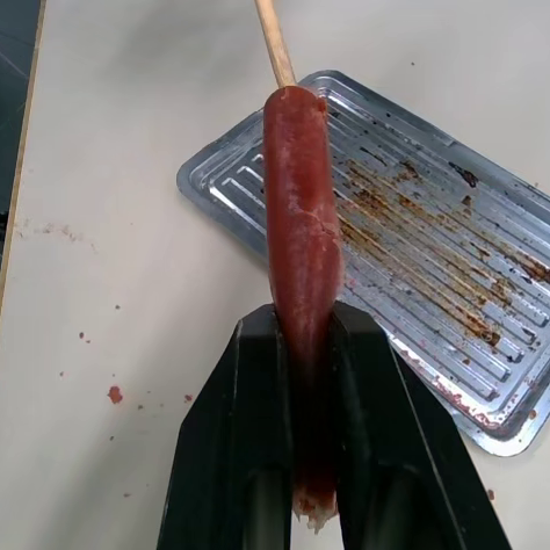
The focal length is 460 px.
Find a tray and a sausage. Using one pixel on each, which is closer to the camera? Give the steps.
Tray: at (492, 287), depth ≈ 23.6 cm
Sausage: at (304, 250), depth ≈ 8.8 cm
Comparison: 8.8 < 23.6
Closer to the camera: sausage
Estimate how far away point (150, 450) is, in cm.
21.0
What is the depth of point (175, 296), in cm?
24.1
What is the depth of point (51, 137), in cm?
28.6
